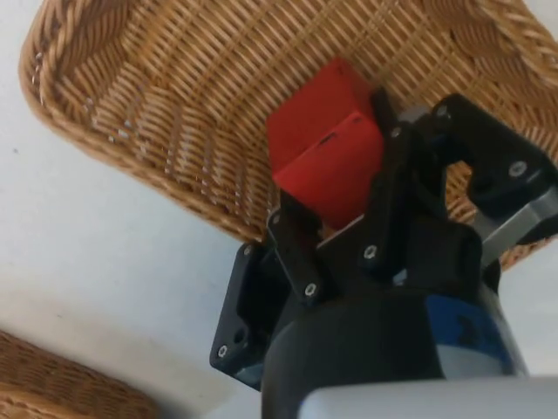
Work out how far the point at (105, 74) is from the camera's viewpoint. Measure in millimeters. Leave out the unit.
279
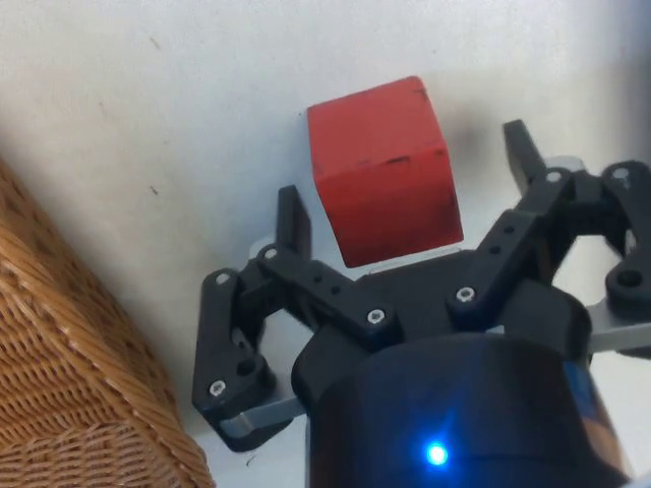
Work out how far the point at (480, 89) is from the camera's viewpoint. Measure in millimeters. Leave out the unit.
255
